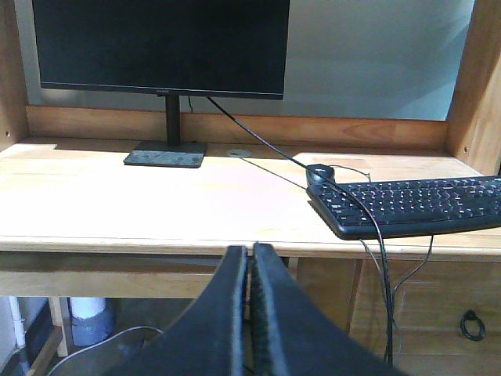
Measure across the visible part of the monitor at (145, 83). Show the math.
Real span ≈ 53.2 cm
Edge pixels: (41, 83), (283, 83)
Apparent span = 283 - 41 = 242 px
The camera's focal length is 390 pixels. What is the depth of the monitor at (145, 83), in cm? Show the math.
Distance from the camera = focal length × real span / apparent span = 390 × 53.2 / 242 = 85.7 cm
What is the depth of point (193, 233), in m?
0.609
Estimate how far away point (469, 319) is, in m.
0.685
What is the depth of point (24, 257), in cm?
60.8
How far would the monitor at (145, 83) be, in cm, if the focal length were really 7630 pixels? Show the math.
Distance from the camera = focal length × real span / apparent span = 7630 × 53.2 / 242 = 1677.3 cm
